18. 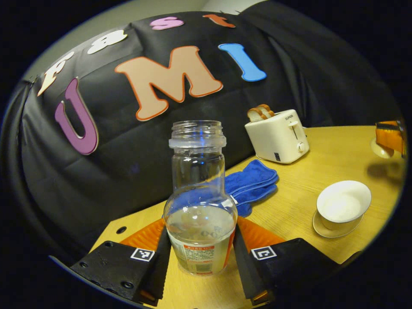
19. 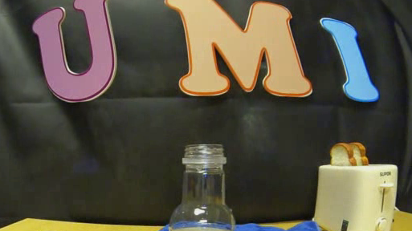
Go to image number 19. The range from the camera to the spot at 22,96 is 55.2cm.
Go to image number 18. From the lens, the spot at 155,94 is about 42.1cm away.
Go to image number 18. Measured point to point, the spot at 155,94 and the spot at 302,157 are 54.5cm apart.
